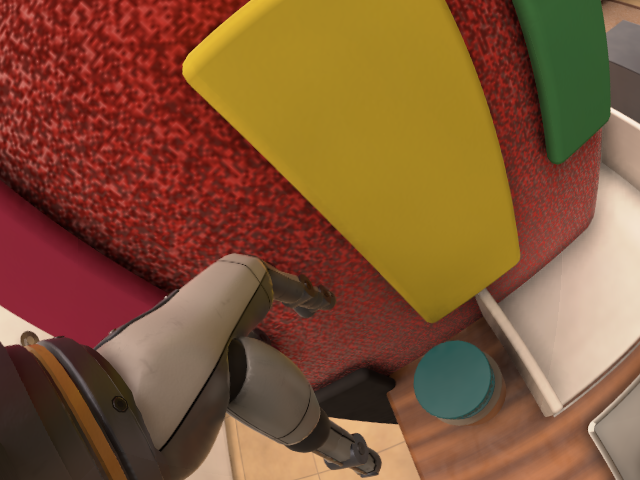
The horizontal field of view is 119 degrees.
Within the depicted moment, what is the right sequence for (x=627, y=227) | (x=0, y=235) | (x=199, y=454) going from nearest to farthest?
1. (x=199, y=454)
2. (x=0, y=235)
3. (x=627, y=227)

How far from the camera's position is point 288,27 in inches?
4.34

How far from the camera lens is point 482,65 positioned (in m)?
0.163

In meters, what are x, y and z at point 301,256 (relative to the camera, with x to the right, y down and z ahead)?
(-0.014, 0.012, 0.233)

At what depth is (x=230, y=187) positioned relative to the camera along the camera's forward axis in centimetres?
18.1

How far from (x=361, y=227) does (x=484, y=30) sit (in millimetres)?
157

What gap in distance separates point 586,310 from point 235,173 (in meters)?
0.450

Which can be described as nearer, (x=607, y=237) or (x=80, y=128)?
(x=80, y=128)

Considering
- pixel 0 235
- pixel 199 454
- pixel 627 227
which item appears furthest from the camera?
pixel 627 227

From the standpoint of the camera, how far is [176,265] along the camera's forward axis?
0.682 ft

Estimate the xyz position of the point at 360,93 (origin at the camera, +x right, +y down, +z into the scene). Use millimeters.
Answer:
(20, -71, 138)

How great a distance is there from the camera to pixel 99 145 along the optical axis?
0.455ft

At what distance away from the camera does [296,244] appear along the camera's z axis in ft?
0.734

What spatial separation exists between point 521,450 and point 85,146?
52.2cm

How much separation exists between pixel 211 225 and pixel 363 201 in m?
0.099

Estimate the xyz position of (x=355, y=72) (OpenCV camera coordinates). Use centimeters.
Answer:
(1.7, -7.9, 13.1)

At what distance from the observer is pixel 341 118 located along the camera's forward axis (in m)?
0.145

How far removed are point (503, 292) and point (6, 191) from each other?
52.8cm

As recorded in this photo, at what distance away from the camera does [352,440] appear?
0.395 feet

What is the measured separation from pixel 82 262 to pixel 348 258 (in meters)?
0.197

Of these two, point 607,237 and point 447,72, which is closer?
point 447,72

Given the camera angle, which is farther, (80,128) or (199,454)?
(80,128)

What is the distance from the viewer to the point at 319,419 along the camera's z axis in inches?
4.25
